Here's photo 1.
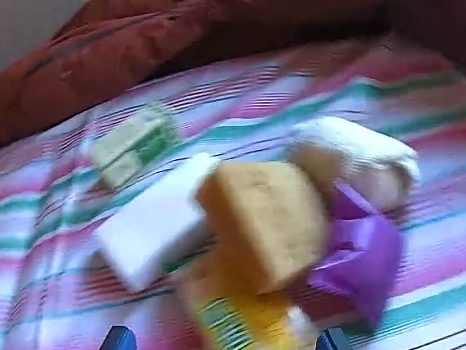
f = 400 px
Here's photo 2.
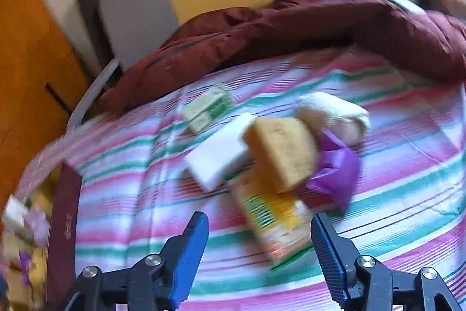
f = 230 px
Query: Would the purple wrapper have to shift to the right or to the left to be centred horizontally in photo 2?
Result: left
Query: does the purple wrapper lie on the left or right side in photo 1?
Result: right
